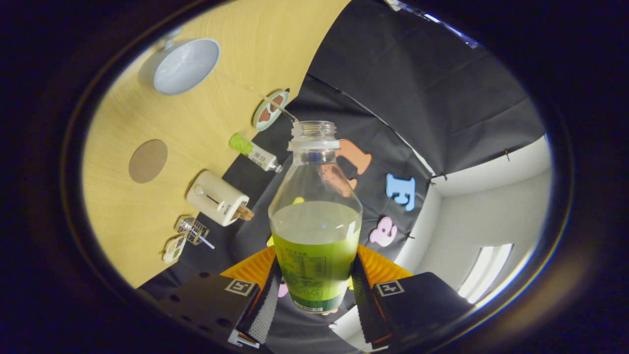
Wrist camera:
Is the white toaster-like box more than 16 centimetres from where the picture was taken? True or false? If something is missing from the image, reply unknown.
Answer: True.
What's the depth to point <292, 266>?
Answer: Roughly 9.2 centimetres.
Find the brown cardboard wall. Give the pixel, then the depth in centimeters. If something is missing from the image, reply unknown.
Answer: unknown
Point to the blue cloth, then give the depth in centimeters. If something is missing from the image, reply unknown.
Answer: unknown
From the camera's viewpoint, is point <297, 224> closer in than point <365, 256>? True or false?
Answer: True.
